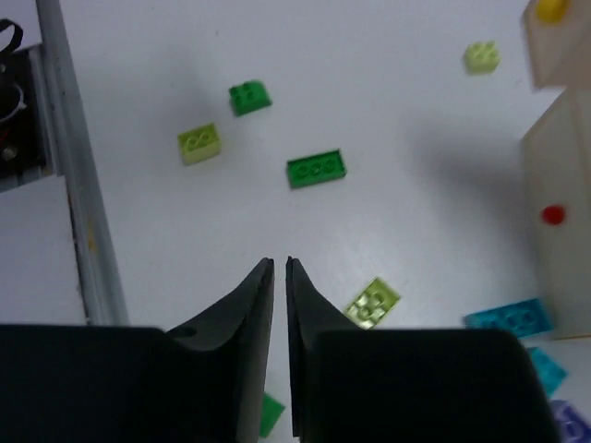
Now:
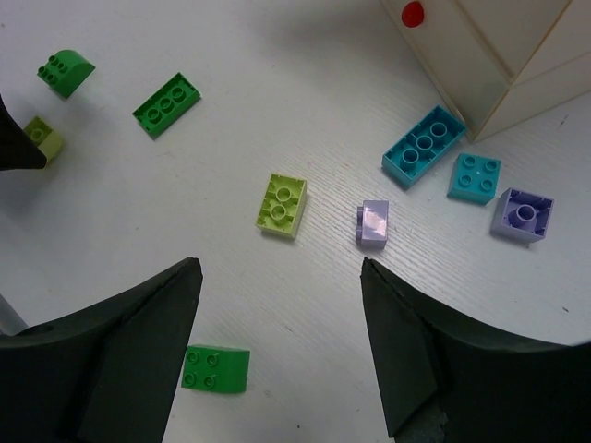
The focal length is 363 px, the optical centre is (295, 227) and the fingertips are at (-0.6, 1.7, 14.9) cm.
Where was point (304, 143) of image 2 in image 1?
[410, 261]
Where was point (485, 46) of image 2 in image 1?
out of view
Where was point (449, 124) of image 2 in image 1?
[540, 318]
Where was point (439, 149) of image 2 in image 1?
[521, 332]
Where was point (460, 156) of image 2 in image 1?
[535, 347]
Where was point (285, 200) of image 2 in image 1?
[378, 304]
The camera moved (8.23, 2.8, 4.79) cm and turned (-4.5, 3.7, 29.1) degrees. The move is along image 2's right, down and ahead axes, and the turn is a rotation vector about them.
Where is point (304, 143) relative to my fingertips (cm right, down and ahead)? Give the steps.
Match in image 1: (410, 261)
Lens distortion: small
Corrected for the turn = (410, 261) rotated by (4.5, -3.7, -29.1) degrees = (381, 180)
Parallax in x = 381 − 304 = 77 px
Pixels from centre = 381 − 295 = 86 px
Depth = (focal length × move right − pixels from centre × move ahead) / parallax = (363 × 8.23 − 86 × 4.79) / 77 = (2987.49 − 411.94) / 77 = 2575.55 / 77 = 33.4 cm
Right of the camera = (x − centre x) × depth / focal length = (304 − 295) × 33.4 / 363 = 0.8 cm
Down from the camera = (y − centre y) × depth / focal length = (143 − 227) × 33.4 / 363 = -7.7 cm
Offset = (right, down, depth) − fingertips = (0.8, -7.7, 33.4) − (-0.6, 1.7, 14.9) = (1.4, -9.4, 18.5) cm
Is that point where the fingertips would close? no
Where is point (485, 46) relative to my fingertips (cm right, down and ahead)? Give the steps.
Match in image 1: out of view, so can't triangulate
Depth ≈ 23.6 cm
Right of the camera ≈ 12.5 cm
Down from the camera ≈ -11.9 cm
Offset = (right, down, depth) − fingertips = (12.5, -11.9, 23.6) − (-0.6, 1.7, 14.9) = (13.1, -13.6, 8.7) cm
Is that point where the fingertips would close? no
